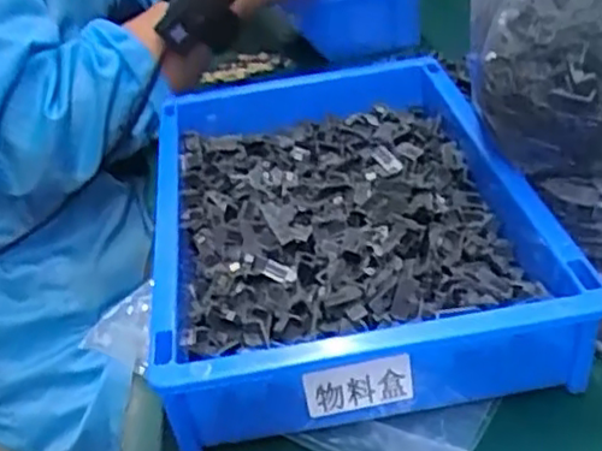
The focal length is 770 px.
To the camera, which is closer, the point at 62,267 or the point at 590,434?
the point at 590,434

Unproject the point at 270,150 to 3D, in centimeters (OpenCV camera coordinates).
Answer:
(-2.2, -5.4, 55.7)

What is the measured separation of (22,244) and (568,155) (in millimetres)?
507

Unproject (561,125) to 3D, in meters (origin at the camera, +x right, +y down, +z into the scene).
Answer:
(0.128, -0.049, 0.383)

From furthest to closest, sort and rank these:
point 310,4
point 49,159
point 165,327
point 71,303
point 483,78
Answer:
point 310,4 → point 71,303 → point 49,159 → point 483,78 → point 165,327

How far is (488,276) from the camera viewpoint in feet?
1.366

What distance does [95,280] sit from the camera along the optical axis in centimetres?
72.5

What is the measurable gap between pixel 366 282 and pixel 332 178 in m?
0.114

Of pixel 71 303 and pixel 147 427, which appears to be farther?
pixel 71 303

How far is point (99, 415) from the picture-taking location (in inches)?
28.22

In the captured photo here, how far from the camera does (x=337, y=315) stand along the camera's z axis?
38.8 cm

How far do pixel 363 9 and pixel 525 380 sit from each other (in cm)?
53.4

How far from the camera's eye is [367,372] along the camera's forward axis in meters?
0.353

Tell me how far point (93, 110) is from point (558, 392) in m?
0.409

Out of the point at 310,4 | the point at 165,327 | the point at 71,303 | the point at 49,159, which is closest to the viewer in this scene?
the point at 165,327

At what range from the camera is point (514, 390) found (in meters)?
0.376

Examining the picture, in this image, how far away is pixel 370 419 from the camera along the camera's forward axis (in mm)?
376

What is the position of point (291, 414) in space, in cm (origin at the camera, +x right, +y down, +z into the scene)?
(-0.4, 9.1, 36.6)

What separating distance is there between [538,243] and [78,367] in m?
0.465

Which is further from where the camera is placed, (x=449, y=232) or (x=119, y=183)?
(x=119, y=183)

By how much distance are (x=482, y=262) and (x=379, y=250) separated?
0.057 meters

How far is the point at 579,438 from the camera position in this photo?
0.369 meters

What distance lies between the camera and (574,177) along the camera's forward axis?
41.1 centimetres
